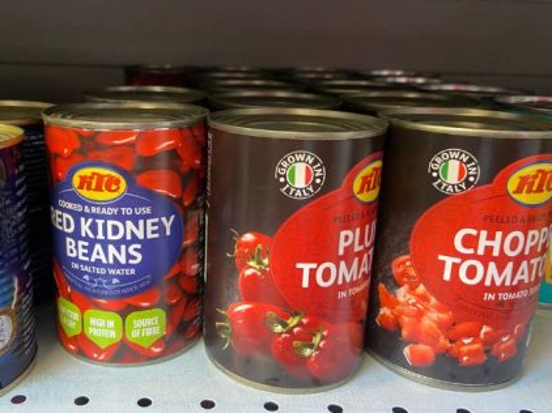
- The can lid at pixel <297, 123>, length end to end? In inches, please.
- About 2.9 in.
